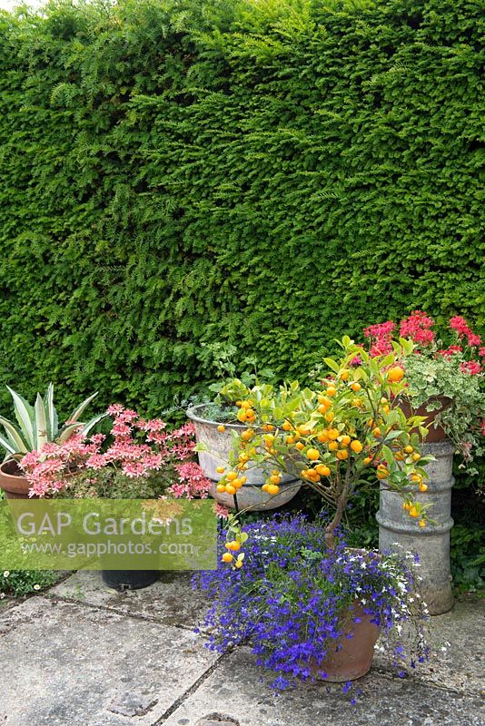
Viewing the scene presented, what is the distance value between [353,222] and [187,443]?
160 centimetres

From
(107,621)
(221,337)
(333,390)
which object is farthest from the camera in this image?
(221,337)

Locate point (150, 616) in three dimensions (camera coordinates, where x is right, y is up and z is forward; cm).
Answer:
(-46, -126, 346)

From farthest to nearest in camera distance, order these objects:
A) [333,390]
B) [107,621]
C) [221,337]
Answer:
[221,337], [107,621], [333,390]

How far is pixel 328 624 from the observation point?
101 inches

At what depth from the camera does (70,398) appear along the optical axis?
4.79 m

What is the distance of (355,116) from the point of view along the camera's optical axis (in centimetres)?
376

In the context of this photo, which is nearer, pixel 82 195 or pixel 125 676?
pixel 125 676

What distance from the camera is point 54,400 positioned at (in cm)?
487

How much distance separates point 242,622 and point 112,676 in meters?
0.62

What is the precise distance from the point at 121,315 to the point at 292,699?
2620 millimetres

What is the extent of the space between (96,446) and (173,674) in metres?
1.63

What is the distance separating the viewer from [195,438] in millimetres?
4137

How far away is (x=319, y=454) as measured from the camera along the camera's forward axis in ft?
8.62

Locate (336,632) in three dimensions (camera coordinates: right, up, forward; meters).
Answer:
(0.36, -1.02, 2.64)

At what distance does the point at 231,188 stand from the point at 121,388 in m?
1.48

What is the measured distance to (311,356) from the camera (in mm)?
3982

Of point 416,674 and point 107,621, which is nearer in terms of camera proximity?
point 416,674

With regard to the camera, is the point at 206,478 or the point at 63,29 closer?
the point at 206,478

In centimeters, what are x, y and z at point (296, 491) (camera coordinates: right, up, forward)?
(29, -68, 367)

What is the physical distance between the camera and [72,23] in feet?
14.7

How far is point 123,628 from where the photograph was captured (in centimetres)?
334

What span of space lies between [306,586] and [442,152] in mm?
2297
